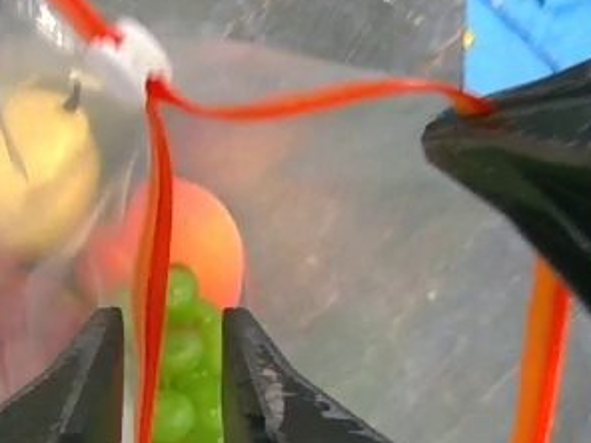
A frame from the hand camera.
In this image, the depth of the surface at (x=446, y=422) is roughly 458 millimetres.
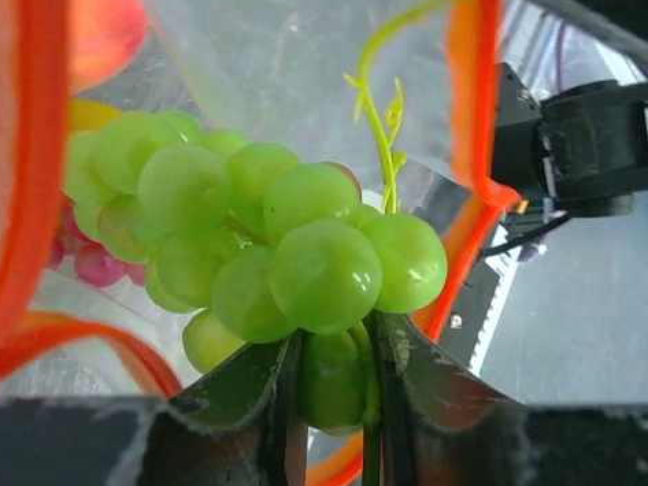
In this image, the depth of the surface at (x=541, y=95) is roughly 518 millimetres.
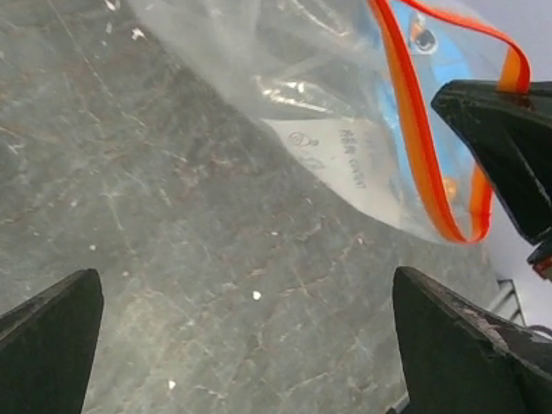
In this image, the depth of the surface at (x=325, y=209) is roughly 490 millimetres.
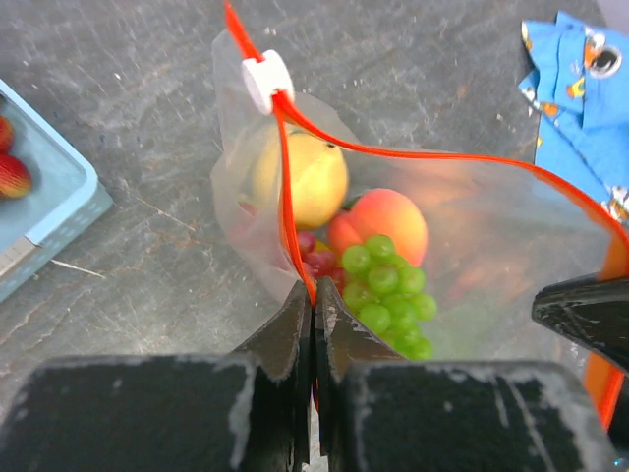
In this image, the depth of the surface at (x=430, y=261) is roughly 414 millimetres.
